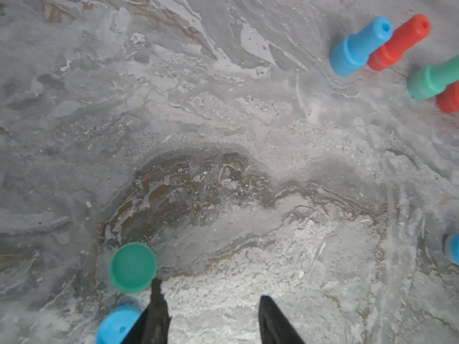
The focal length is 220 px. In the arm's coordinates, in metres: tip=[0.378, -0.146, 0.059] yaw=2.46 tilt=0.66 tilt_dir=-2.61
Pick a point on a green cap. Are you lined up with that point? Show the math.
Green cap: at (131, 267)
Spot straight below the gripper: (193, 279)
Offset right in the image ~ -0.037 m
Offset up in the image ~ 0.010 m
Image right, in the arm's axes = (cos(yaw), sin(yaw)) = (cos(2.46), sin(2.46)) = (-0.777, 0.630)
Image up, in the arm's axes = (-sin(yaw), cos(yaw)) = (-0.630, -0.777)
Move = offset right * image right + offset up * image up = -0.037 * (-0.777, 0.630) + 0.010 * (-0.630, -0.777) = (0.022, -0.031) m
Target = tip + move = (0.378, -0.146) + (0.022, -0.031) = (0.400, -0.177) m
Distance to move = sqrt(0.022**2 + (-0.031)**2) = 0.038 m
Lined up (within 0.02 m)? 0.038 >= 0.02, so no
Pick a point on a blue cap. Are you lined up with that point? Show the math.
Blue cap: at (116, 331)
Spot straight below the gripper: (193, 279)
Offset right in the image ~ -0.044 m
Offset up in the image ~ -0.022 m
Image right, in the arm's axes = (cos(yaw), sin(yaw)) = (cos(2.46), sin(2.46)) = (-0.777, 0.630)
Image up, in the arm's axes = (-sin(yaw), cos(yaw)) = (-0.630, -0.777)
Move = offset right * image right + offset up * image up = -0.044 * (-0.777, 0.630) + (-0.022) * (-0.630, -0.777) = (0.048, -0.011) m
Target = tip + move = (0.378, -0.146) + (0.048, -0.011) = (0.426, -0.157) m
Distance to move = sqrt(0.048**2 + (-0.011)**2) = 0.049 m
Lined up (within 0.02 m)? 0.049 >= 0.02, so no
